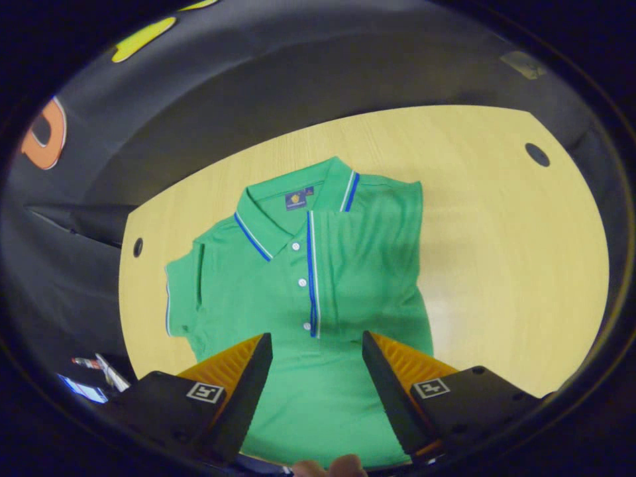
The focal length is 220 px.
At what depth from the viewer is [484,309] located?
16.2 cm

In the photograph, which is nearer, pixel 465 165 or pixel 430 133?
pixel 465 165

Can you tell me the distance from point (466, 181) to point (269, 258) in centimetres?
27.7

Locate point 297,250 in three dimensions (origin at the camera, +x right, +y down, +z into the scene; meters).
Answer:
(-0.024, 0.016, 0.247)

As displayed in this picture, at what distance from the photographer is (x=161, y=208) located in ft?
1.290

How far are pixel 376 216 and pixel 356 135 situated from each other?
0.526 ft

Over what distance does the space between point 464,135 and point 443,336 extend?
0.313 metres

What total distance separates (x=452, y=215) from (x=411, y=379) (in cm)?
20.1

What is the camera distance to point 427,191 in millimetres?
226

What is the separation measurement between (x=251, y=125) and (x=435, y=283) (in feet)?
1.182

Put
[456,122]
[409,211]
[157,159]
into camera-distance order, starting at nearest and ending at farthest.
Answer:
1. [409,211]
2. [456,122]
3. [157,159]

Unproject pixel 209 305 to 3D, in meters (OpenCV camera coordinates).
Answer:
(-0.158, 0.111, 0.267)

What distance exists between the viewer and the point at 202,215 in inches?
12.99

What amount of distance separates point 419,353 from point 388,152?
0.268m

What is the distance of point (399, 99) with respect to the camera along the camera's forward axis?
258 mm

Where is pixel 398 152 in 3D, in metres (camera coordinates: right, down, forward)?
(0.111, -0.134, 0.255)

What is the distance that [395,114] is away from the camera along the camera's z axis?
27.7 centimetres

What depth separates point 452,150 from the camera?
23.1 centimetres

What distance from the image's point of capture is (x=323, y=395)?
0.568ft

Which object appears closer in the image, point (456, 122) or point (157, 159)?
point (456, 122)

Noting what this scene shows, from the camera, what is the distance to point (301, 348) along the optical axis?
203mm

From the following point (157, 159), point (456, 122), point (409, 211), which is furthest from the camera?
point (157, 159)

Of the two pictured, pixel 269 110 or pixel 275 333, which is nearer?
pixel 275 333
